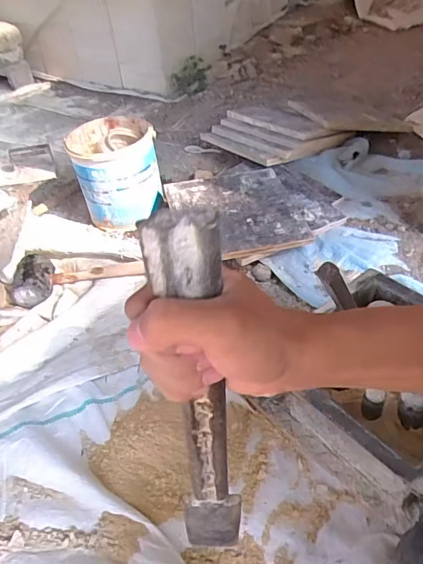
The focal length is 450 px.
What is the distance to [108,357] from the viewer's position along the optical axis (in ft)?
2.345

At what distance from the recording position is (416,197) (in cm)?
98.6

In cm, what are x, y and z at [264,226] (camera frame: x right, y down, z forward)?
(10.2, -10.7, 86.3)

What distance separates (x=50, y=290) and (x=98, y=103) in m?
0.862

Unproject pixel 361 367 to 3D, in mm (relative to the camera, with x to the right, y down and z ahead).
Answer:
(86, 49, 258)

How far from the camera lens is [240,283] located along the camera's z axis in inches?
9.17

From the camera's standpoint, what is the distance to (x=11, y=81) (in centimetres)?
150.7

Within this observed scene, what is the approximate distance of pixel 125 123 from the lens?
0.941 meters

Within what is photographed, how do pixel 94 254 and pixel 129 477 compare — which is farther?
pixel 94 254

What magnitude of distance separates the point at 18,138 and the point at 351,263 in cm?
100.8

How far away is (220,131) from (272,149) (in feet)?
0.505

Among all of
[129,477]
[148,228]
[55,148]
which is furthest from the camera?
[55,148]

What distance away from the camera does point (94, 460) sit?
2.016ft

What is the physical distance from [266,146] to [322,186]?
0.163 meters

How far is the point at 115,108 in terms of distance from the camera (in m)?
1.438

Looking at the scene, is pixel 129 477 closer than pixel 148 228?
No

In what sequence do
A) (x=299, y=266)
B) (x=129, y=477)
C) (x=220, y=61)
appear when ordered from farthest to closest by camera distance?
(x=220, y=61), (x=299, y=266), (x=129, y=477)

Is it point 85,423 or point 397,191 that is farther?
point 397,191

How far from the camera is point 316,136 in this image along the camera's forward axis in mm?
1067

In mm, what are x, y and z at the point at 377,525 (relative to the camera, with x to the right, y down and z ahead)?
(195, 286, 528)

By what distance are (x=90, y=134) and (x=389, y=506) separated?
850 millimetres

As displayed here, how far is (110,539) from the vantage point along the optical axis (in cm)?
54.2

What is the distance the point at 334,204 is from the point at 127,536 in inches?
29.19
